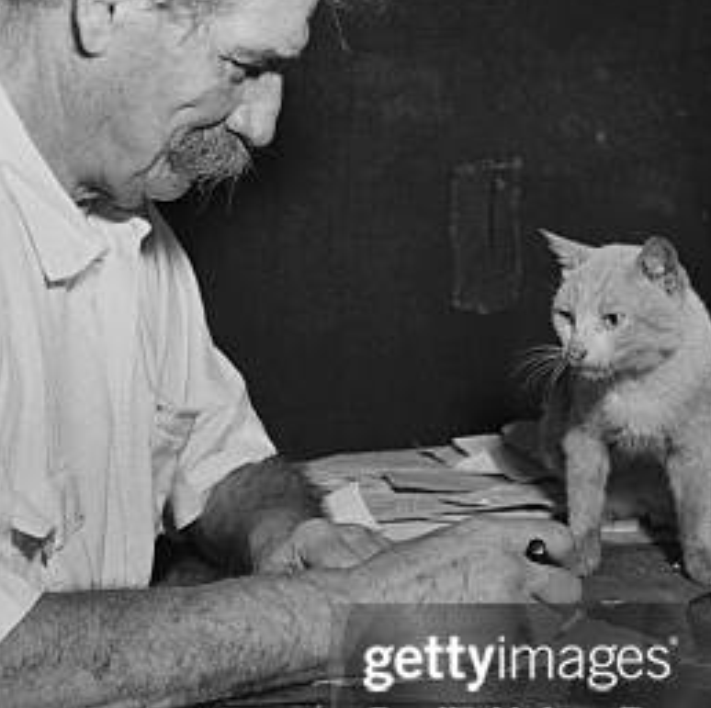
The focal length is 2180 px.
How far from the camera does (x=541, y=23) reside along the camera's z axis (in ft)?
10.6

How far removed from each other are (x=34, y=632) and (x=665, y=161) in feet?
5.70

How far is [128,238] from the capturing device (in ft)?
7.88

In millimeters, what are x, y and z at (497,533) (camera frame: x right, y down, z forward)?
(137, 174, 2134)

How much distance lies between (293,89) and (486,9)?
305mm

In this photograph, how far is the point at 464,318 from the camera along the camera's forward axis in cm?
329

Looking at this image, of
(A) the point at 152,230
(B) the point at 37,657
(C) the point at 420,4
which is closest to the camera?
(B) the point at 37,657

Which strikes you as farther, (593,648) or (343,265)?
(343,265)

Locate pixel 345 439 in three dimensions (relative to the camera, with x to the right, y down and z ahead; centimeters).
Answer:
(-1, 13, 331)

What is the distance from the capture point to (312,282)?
10.8ft

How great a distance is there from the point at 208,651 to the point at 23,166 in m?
0.57

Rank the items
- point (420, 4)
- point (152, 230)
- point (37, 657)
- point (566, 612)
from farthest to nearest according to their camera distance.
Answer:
point (420, 4) → point (152, 230) → point (566, 612) → point (37, 657)

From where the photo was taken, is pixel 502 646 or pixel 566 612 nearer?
pixel 502 646

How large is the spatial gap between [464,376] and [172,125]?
121 cm

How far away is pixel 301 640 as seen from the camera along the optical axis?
1.87 meters

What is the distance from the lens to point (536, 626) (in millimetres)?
1892

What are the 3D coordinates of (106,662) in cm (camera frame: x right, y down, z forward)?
(-20, 25, 174)

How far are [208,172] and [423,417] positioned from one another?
3.54 feet

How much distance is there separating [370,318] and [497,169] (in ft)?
0.95

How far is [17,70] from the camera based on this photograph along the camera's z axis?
83.9 inches

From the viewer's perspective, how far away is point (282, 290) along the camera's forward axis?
3294 millimetres

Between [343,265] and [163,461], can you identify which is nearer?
[163,461]

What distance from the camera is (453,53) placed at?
3.23 meters
